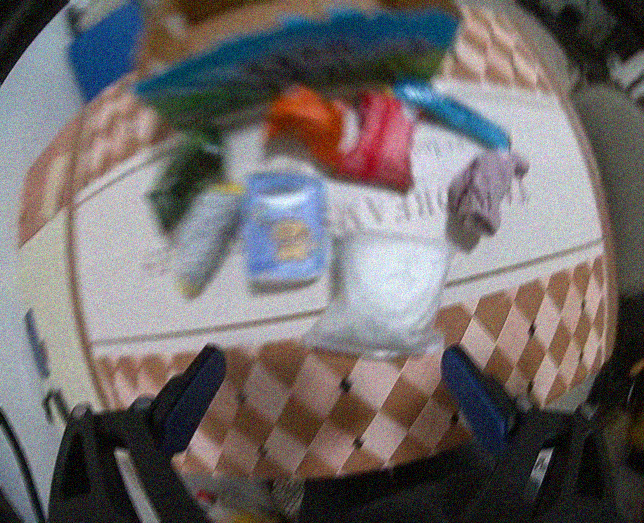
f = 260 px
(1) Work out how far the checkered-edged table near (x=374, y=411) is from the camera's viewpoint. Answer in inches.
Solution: Measured from the camera, the checkered-edged table near (x=374, y=411) is 9.2 in away.
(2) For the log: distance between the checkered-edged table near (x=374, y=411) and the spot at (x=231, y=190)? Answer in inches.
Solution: distance from the checkered-edged table near (x=374, y=411) to the spot at (x=231, y=190) is roughly 10.4 in
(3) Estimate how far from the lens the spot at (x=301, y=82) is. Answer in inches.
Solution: From the viewpoint of this photo, the spot at (x=301, y=82) is 9.0 in away.
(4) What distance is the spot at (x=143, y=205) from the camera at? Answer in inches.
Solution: In camera coordinates, the spot at (x=143, y=205) has a depth of 10.0 in.
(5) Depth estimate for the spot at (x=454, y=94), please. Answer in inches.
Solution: The spot at (x=454, y=94) is at a depth of 9.1 in.
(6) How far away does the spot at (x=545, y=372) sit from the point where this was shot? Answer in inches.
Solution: Along the camera's viewing axis, the spot at (x=545, y=372) is 8.6 in out.
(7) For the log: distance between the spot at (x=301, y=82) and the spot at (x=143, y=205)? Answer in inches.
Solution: The direct distance between the spot at (x=301, y=82) and the spot at (x=143, y=205) works out to 8.8 in.
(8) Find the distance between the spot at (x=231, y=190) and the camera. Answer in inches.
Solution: Judging by eye, the spot at (x=231, y=190) is 9.4 in from the camera.
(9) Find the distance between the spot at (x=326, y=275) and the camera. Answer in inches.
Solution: The spot at (x=326, y=275) has a depth from the camera of 9.5 in.
